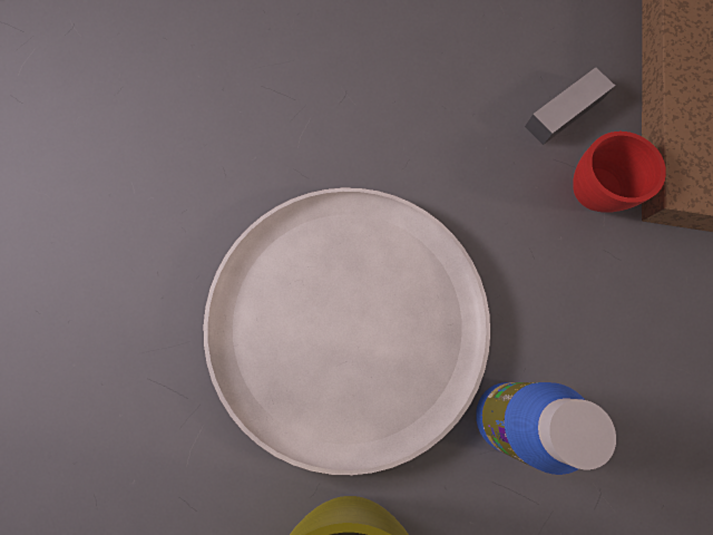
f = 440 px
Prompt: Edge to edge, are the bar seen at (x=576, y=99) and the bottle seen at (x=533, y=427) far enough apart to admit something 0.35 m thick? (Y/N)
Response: N

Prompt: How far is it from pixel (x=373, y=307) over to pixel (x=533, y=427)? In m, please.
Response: 0.13

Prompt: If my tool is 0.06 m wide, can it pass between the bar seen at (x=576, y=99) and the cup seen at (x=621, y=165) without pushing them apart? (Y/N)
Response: N

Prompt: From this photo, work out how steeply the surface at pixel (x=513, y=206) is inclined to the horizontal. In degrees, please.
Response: 0

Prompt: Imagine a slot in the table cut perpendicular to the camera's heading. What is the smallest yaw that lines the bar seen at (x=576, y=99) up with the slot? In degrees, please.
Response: 38

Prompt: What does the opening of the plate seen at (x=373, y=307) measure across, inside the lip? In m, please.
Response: 0.19

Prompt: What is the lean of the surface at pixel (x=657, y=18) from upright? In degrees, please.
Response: 2

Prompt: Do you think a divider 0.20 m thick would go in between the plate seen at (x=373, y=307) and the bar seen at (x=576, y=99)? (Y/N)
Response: N

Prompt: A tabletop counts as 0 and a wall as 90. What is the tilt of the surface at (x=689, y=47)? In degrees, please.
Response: 0

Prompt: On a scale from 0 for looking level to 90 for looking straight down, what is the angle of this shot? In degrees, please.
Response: 75

